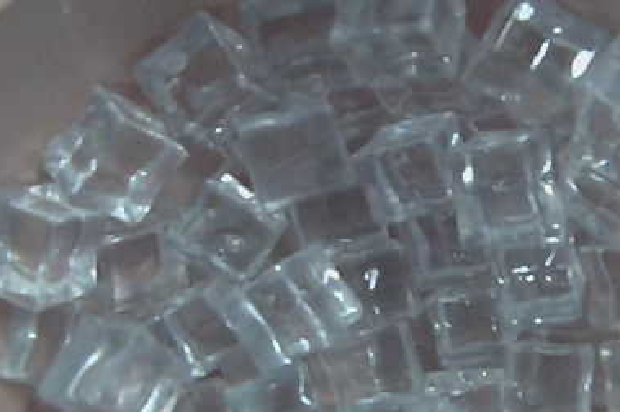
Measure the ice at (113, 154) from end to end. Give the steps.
Actual span: about 2.6 cm
Endpoints: (79, 204), (143, 112)
Span in pixels = sqrt((143 - 79)^2 + (204 - 112)^2) = 112 px
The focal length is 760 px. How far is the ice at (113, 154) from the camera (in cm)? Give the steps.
Distance from the camera = focal length * actual span / span in pixels = 760 * 2.6 / 112 = 17.6 cm
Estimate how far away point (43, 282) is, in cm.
17.7
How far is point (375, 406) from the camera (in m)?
0.182
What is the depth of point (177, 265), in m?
0.188
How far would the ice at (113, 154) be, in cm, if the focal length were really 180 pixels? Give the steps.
Distance from the camera = focal length * actual span / span in pixels = 180 * 2.6 / 112 = 4.2 cm
